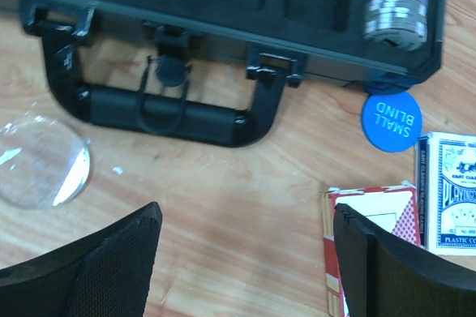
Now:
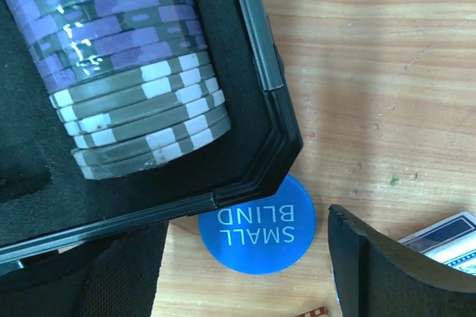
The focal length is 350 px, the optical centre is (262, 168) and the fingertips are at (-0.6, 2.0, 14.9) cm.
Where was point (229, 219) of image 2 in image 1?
[382, 109]
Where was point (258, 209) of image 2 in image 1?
[397, 111]
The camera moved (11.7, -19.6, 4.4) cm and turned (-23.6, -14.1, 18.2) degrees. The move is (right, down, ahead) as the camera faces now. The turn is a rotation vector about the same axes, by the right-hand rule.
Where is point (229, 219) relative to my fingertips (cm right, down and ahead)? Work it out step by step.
Match in image 1: (382, 109)
Lens distortion: small
Corrected for the turn = (382, 109) rotated by (23.6, 14.1, -18.2) degrees = (467, -150)
Disparity in y = -150 - 219 = -369 px
Pixels from centre = -150 - 168 = -318 px
Depth = (focal length * move down - pixels from centre * move ahead) / disparity = (350 * (-19.6) - (-318) * 4.4) / (-369) = (-6860 - (-1399.2)) / (-369) = -5460.8 / (-369) = 14.8 cm
Right of the camera = (x - centre x) * depth / focal length = (229 - 262) * 14.8 / 350 = -1.4 cm
Down from the camera = (y - centre y) * depth / focal length = (219 - 168) * 14.8 / 350 = 2.2 cm
Offset = (right, down, depth) - fingertips = (-1.4, 2.2, 14.8) - (-0.6, 2.0, 14.9) = (-0.8, 0.2, -0.1) cm
Between the fingers? yes
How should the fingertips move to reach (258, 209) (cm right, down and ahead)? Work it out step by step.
Match in image 1: (397, 111)
Lens distortion: small
Corrected for the turn = (397, 111) rotated by (23.6, 14.1, -18.2) degrees = (490, -157)
Disparity in y = -157 - 209 = -366 px
Pixels from centre = -157 - 168 = -325 px
Depth = (focal length * move down - pixels from centre * move ahead) / disparity = (350 * (-19.6) - (-325) * 4.4) / (-366) = (-6860 - (-1430)) / (-366) = -5430 / (-366) = 14.8 cm
Right of the camera = (x - centre x) * depth / focal length = (258 - 262) * 14.8 / 350 = -0.2 cm
Down from the camera = (y - centre y) * depth / focal length = (209 - 168) * 14.8 / 350 = 1.7 cm
Offset = (right, down, depth) - fingertips = (-0.2, 1.7, 14.8) - (-0.6, 2.0, 14.9) = (0.4, -0.3, -0.1) cm
Between the fingers? yes
